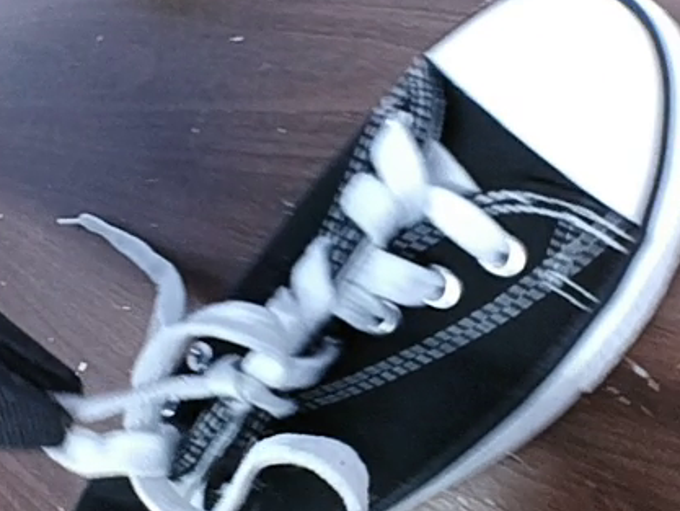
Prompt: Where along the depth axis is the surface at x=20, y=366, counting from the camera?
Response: Roughly 10.5 centimeters from the viewpoint.

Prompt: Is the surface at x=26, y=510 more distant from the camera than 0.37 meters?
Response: Nope

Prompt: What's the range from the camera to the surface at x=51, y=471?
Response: Roughly 22.4 centimeters from the viewpoint.

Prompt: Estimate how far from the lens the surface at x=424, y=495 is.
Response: Close to 12.8 centimeters.

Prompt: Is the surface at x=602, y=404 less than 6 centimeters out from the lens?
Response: Nope

